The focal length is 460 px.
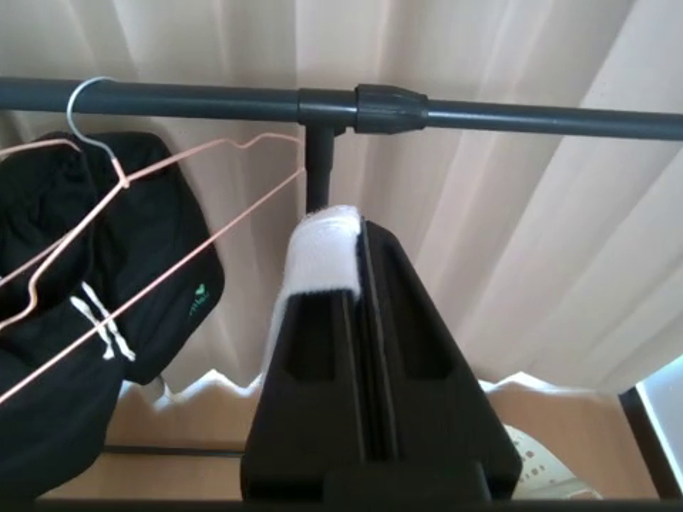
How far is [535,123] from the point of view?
339 millimetres

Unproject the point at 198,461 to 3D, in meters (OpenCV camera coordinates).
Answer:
(-0.407, 0.582, 1.292)

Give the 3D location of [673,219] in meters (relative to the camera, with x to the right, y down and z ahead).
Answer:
(0.576, -0.063, 0.836)

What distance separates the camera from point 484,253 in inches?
35.45

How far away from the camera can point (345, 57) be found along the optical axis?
0.58 metres

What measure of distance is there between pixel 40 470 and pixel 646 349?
1.38 meters

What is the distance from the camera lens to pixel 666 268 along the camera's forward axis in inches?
37.63

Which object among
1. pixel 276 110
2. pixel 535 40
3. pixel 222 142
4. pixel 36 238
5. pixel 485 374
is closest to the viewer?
pixel 276 110

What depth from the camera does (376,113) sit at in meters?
0.33

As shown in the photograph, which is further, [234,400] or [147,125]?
[234,400]

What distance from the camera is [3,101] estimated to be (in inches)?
12.43

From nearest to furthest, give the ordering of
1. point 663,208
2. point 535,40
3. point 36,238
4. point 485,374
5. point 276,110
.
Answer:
point 276,110 → point 36,238 → point 535,40 → point 663,208 → point 485,374

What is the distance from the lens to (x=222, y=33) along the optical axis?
1.828ft

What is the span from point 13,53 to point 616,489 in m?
1.70

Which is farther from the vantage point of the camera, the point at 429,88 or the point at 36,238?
the point at 429,88

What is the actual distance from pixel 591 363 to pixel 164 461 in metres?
1.23

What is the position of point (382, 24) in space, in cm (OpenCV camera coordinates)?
(4.7, -27.4, 55.2)

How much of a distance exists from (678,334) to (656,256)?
410mm

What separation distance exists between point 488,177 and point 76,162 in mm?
578

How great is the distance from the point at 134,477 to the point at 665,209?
1.39 m

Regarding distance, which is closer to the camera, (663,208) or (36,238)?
(36,238)

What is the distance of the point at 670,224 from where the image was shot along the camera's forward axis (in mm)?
847

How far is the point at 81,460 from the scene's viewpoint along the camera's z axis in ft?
2.34
